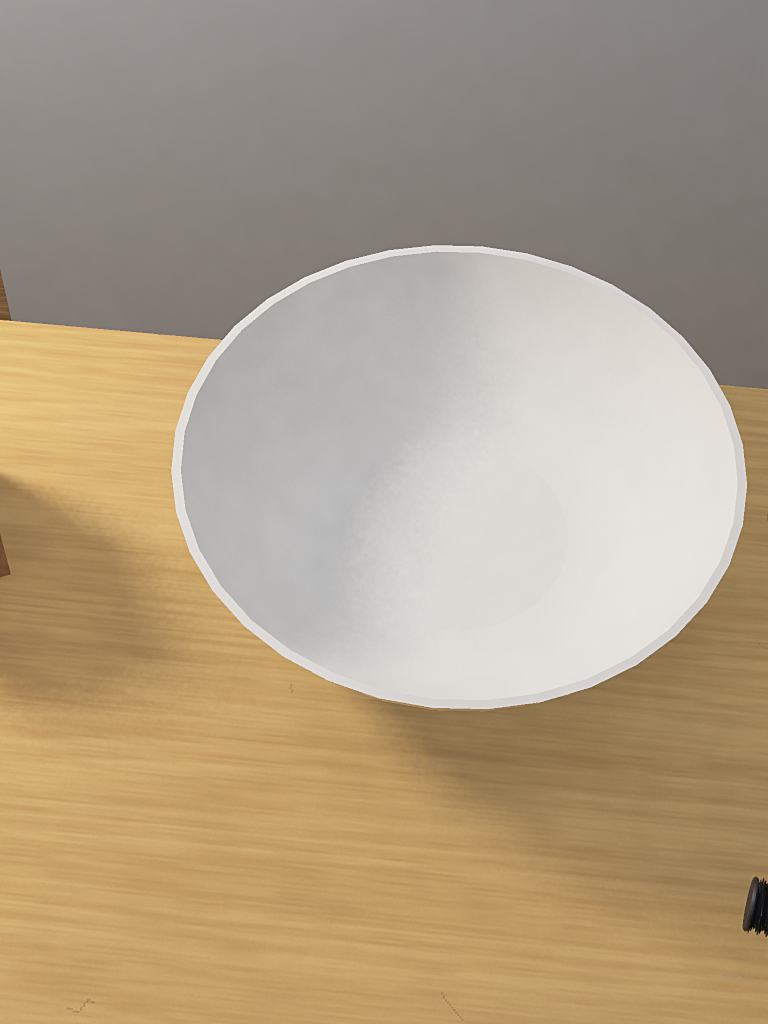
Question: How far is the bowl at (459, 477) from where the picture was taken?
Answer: 67.1 cm.

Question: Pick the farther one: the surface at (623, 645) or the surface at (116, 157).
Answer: The surface at (116, 157).

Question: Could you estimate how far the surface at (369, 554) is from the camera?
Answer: 65.2 cm.

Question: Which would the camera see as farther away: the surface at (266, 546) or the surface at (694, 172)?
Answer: The surface at (694, 172).

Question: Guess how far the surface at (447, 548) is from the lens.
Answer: 65.4 cm.

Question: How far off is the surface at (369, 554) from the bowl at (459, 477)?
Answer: 4.5 cm.

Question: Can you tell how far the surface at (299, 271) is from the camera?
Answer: 120.5 cm.

